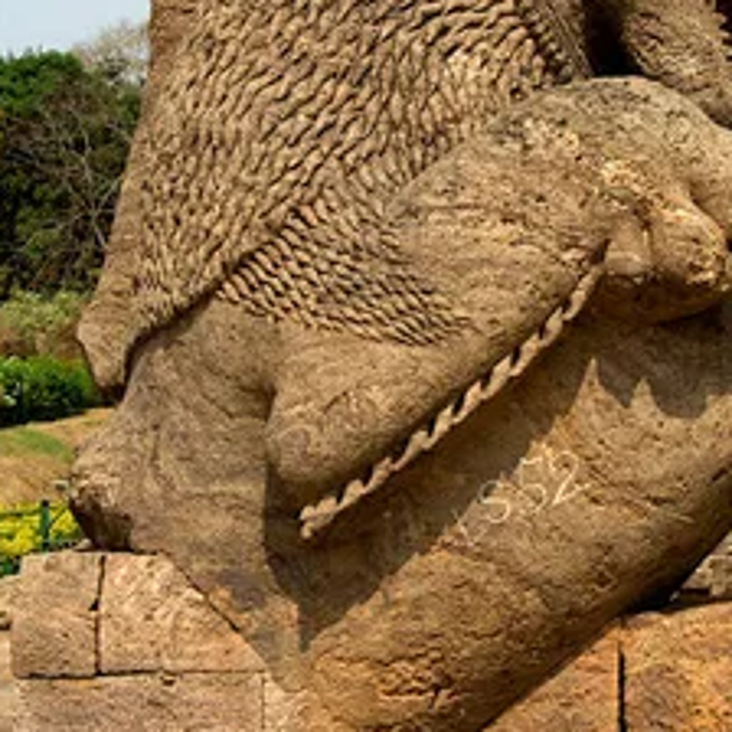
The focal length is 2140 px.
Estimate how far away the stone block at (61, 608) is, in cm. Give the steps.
Endpoints: (53, 552), (53, 680)
Physical size ≈ 33.0 cm
Size in the image = 680 - 552 = 128 px
Distance = focal length × physical size / size in the image = 2140 × 33.0 / 128 = 551.7 cm
